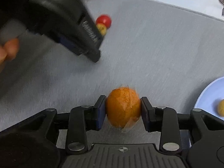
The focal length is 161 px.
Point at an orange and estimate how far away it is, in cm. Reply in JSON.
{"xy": [123, 107], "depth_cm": 12.0}
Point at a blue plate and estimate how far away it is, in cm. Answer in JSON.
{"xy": [209, 90], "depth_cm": 20.1}
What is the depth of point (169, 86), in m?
0.231
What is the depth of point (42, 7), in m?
0.087
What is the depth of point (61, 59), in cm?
26.8
